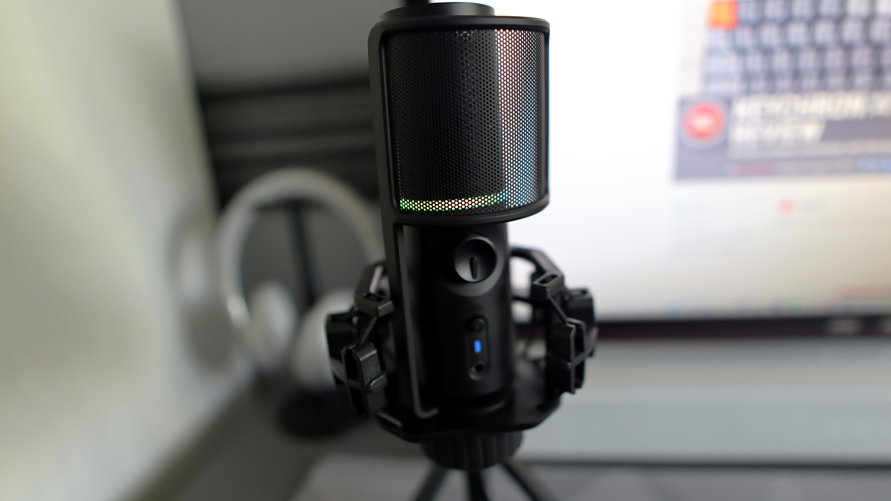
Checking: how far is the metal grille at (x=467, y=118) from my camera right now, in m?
It's 0.235 meters away.
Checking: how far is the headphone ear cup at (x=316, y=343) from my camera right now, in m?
It's 0.505 meters away.
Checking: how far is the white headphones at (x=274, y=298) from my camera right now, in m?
It's 0.527 meters away.
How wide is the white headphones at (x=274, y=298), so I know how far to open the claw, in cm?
Maybe 18.9 centimeters.
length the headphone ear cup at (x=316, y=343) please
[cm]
It comes to about 9.6 centimeters.
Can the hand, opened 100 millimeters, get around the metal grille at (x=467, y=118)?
yes
